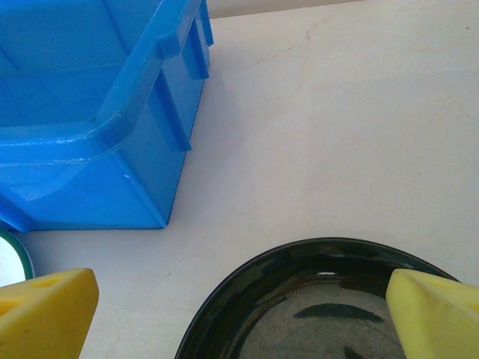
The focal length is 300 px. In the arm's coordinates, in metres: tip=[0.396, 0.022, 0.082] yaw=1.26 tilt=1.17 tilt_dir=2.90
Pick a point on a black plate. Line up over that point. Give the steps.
Black plate: pixel (307, 299)
Where the gripper would land: (261, 333)
Gap right in the image ≈ 0.025 m
Gap up in the image ≈ 0.015 m
Image right, in the arm's axes = (cos(yaw), sin(yaw)) = (cos(1.26), sin(1.26)) = (0.306, 0.952)
Image up, in the arm's axes = (-sin(yaw), cos(yaw)) = (-0.952, 0.306)
Move = gap right × image right + gap up × image up = 0.025 × (0.306, 0.952) + 0.015 × (-0.952, 0.306) = (-0.007, 0.028) m
Target = tip + move = (0.396, 0.022) + (-0.007, 0.028) = (0.389, 0.050) m
Distance to move = √((-0.007)² + 0.028²) = 0.029 m
Lined up already (within 0.02 m)? 0.029 ≥ 0.02, so no
